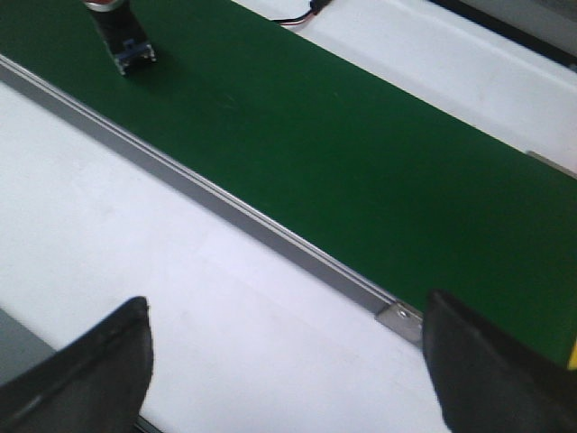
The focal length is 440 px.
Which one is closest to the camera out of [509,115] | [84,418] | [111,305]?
[84,418]

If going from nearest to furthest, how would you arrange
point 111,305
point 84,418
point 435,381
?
point 84,418, point 435,381, point 111,305

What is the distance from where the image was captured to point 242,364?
340 millimetres

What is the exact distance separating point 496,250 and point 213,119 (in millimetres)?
224

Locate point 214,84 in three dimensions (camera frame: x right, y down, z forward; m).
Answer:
(-0.056, -0.095, 0.349)

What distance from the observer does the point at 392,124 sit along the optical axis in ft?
1.121

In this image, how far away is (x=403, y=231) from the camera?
31.1 centimetres

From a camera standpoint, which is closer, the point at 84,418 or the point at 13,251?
the point at 84,418

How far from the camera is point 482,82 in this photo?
1.451ft

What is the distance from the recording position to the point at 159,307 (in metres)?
0.355

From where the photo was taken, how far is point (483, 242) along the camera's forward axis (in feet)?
1.016

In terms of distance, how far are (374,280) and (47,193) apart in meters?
0.287

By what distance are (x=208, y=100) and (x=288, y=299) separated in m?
0.170

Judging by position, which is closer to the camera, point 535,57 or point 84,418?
point 84,418

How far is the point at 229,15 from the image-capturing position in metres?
0.374

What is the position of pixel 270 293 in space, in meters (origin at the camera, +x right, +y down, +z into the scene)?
(-0.012, 0.071, 0.362)

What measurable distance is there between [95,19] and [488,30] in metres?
0.384

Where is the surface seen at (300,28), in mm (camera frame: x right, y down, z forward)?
(15, -183, 459)

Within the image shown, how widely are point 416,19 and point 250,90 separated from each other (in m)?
0.231

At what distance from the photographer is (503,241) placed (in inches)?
12.23

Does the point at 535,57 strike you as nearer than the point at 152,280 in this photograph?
No

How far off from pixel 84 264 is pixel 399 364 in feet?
0.866

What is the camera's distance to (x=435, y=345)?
0.355ft
